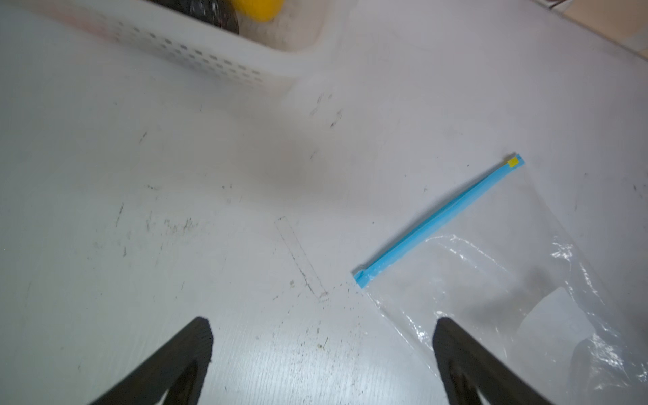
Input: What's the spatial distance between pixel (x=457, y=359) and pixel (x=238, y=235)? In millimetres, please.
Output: 187
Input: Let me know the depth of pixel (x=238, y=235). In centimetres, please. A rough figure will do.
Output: 21
